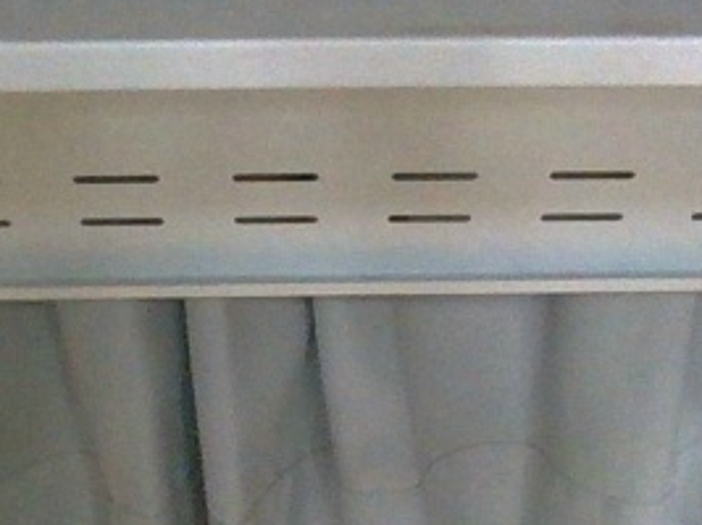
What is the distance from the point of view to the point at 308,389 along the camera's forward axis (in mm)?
731

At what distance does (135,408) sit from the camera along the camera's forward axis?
0.697 metres

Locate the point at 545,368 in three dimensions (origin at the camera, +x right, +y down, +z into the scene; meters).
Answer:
(0.134, 0.075, 0.740)

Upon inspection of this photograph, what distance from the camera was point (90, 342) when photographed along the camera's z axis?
0.669 m

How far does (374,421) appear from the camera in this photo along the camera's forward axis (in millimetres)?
722

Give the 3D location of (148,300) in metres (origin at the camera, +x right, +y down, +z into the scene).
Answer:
(-0.131, 0.025, 0.666)

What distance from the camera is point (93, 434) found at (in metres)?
0.713

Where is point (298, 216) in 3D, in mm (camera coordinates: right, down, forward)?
(-30, -25, 579)

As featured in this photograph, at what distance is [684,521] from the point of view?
0.769 meters

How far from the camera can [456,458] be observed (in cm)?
77.2

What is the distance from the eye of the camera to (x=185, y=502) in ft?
2.427

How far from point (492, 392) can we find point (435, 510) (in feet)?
0.317

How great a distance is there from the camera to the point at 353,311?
689 mm
